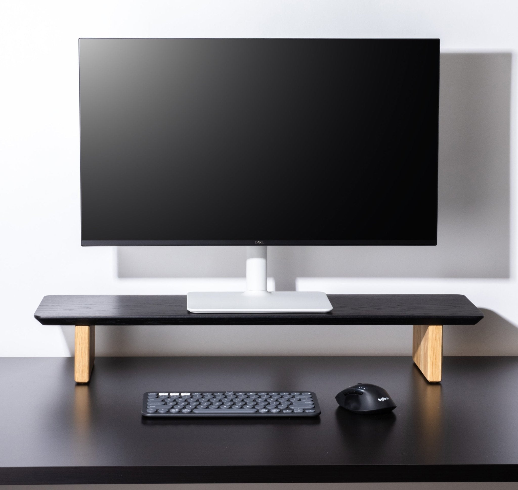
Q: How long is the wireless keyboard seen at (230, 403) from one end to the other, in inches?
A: 10.7 in.
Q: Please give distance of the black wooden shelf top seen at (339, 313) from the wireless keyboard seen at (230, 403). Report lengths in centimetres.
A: 26.2 cm.
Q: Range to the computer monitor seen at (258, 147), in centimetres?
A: 148.0 cm.
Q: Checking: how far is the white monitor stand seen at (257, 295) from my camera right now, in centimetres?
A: 153.9 cm.
